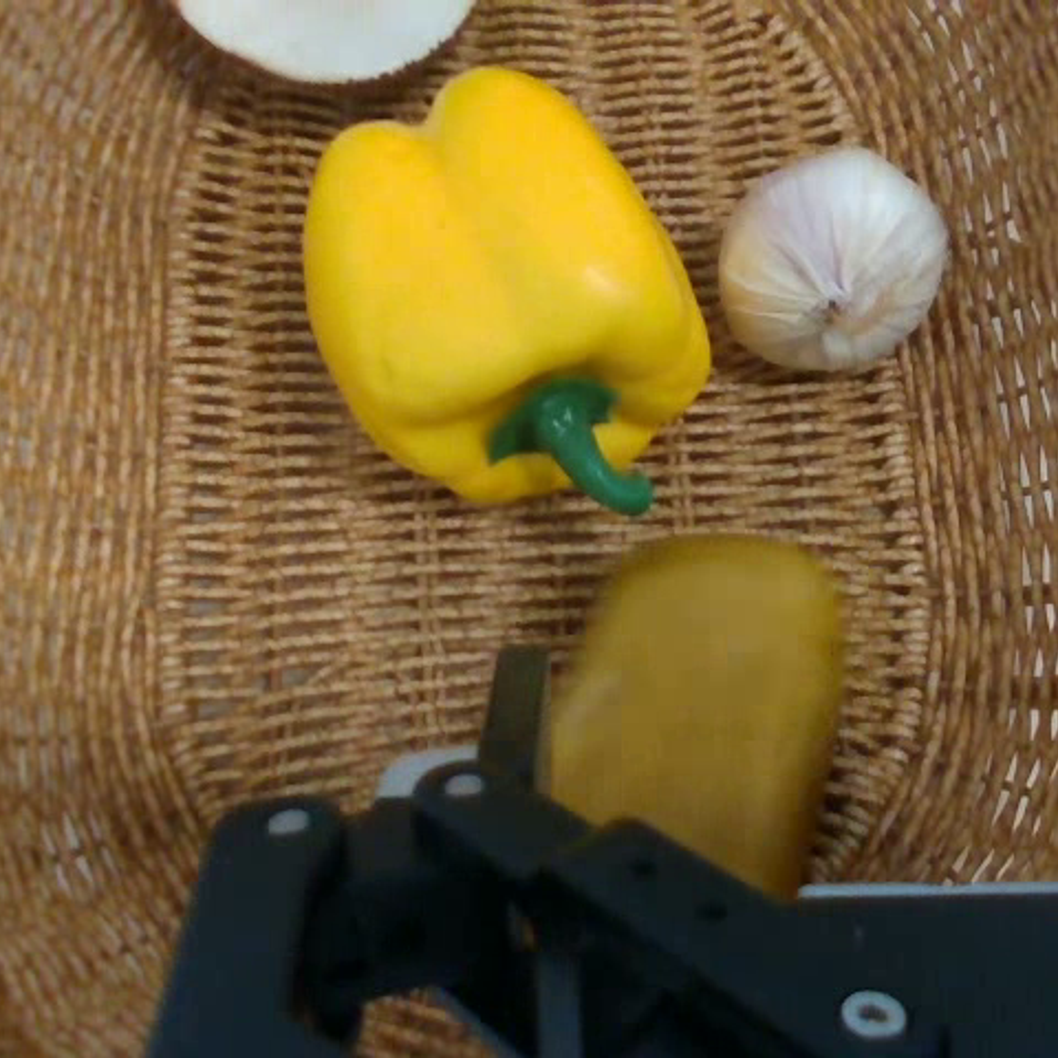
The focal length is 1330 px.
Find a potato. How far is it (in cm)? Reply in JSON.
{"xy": [699, 697], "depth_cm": 26.2}
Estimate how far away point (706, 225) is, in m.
0.33
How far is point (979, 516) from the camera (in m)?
0.30
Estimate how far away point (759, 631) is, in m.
0.27
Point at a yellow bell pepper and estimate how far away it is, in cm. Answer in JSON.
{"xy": [490, 287], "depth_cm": 24.9}
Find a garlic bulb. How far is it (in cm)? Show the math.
Pixel: (832, 254)
Opposite edges: (754, 354), (904, 174)
Size in pixels = sqrt((904 - 754)**2 + (354 - 174)**2) = 234 px
Physical size ~ 4.9 cm
Distance = focal length * physical size / size in pixels = 1330 * 4.9 / 234 = 27.9 cm
